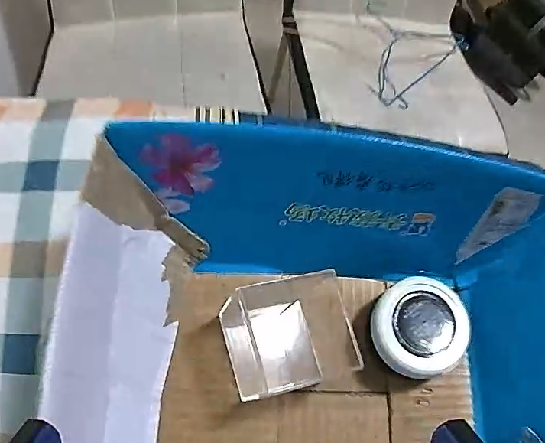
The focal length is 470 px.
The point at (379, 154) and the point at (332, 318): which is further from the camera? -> the point at (332, 318)
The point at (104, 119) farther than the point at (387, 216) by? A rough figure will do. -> 0.07 meters
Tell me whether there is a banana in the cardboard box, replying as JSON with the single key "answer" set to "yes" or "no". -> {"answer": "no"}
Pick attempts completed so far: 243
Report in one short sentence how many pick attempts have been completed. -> So far, 243 pick attempts have been completed.
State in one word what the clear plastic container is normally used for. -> Storage
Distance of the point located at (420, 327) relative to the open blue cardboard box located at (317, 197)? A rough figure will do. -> 0.12 meters
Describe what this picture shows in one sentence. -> An open blue cardboard box on a checked cloth holds a clear plastic container and a round white object with a dark, shiny center, with pale chairs behind it.
